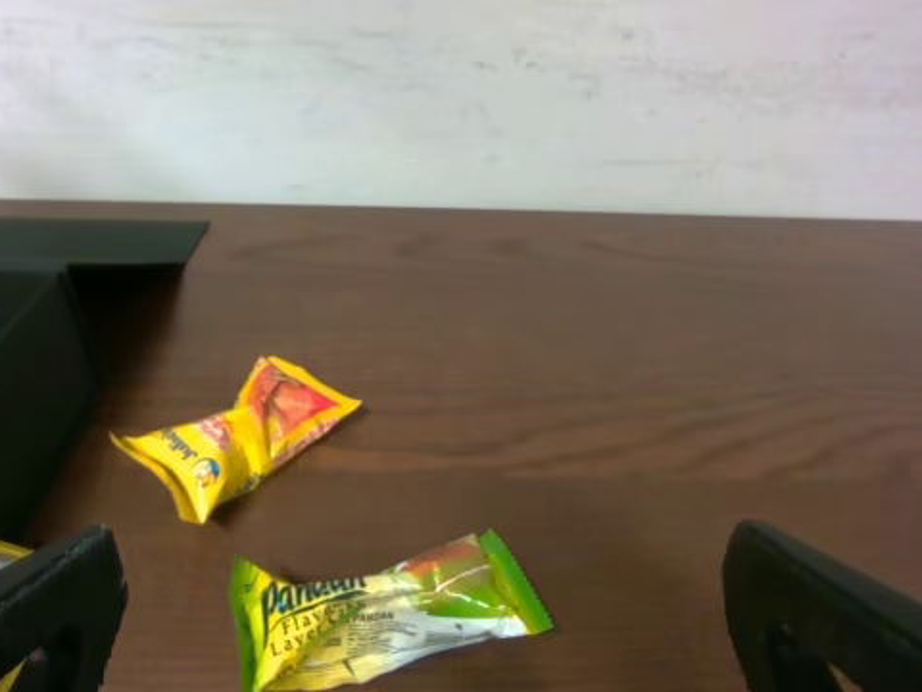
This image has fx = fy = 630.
left or right from the gripper to the green packet located at (x=331, y=633)	Left.
the green packet located at (x=331, y=633) distance from viewpoint	23.1 centimeters.
the green packet located at (x=331, y=633) vertical offset from gripper line, gripper frame	Down 12.2 centimeters.
